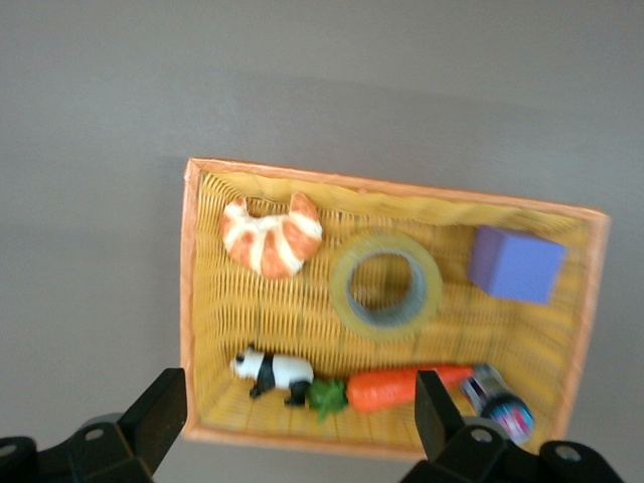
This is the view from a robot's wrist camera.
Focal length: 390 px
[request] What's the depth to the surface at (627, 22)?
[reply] The depth is 395 millimeters.
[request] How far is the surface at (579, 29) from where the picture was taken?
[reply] Looks like 394 millimeters.
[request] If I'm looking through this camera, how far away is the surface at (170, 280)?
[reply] 430 millimeters from the camera.
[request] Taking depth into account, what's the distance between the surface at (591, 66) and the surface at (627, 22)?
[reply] Estimated: 51 millimeters.
